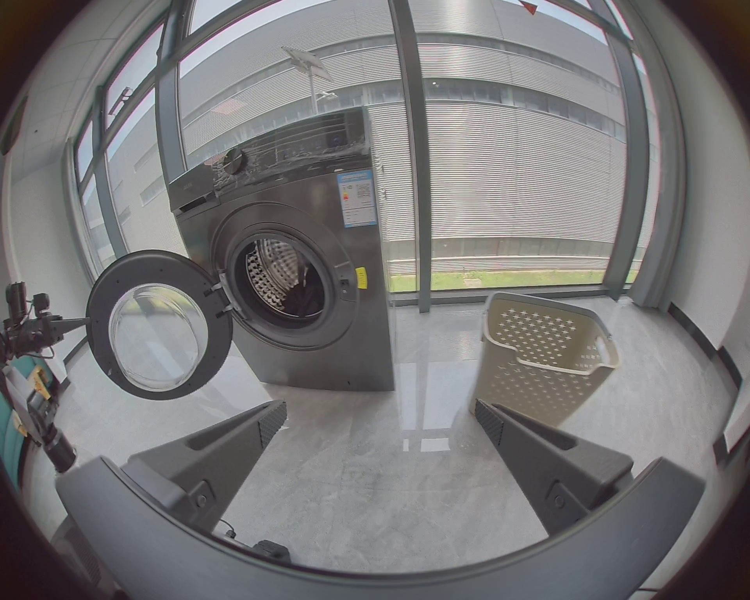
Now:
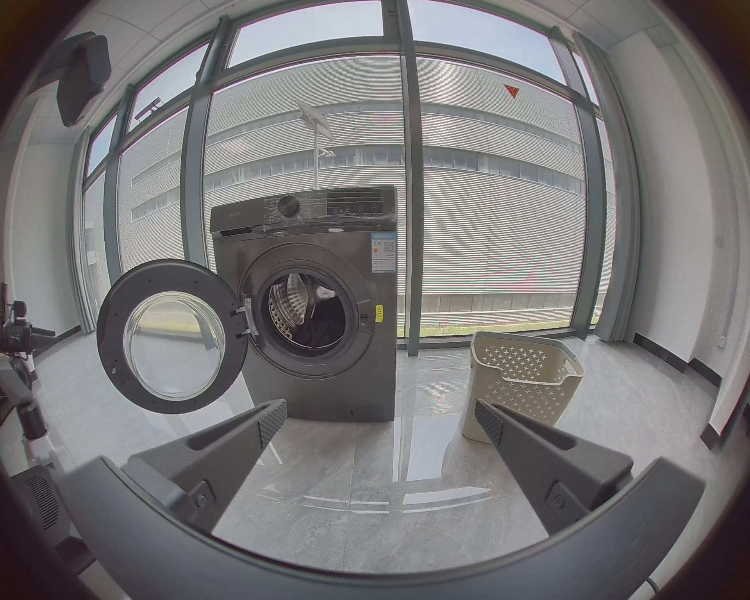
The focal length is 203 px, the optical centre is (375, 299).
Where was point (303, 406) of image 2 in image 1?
[299, 377]
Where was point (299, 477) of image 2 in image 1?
[296, 449]
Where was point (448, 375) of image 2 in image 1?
[464, 336]
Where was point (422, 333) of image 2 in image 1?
[436, 285]
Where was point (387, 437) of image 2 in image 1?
[387, 408]
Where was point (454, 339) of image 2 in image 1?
[472, 293]
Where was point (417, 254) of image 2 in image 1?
[424, 197]
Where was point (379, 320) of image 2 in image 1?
[362, 285]
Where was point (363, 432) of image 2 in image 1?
[363, 402]
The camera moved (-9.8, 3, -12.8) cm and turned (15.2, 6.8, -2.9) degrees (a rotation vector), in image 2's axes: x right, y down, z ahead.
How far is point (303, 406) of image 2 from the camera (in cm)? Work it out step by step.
Same point in image 1: (299, 377)
Lens distortion: too large to triangulate
Estimated depth: about 70.2 cm
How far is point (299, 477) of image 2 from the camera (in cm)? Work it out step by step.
Same point in image 1: (296, 449)
Lens distortion: too large to triangulate
Estimated depth: about 49.6 cm
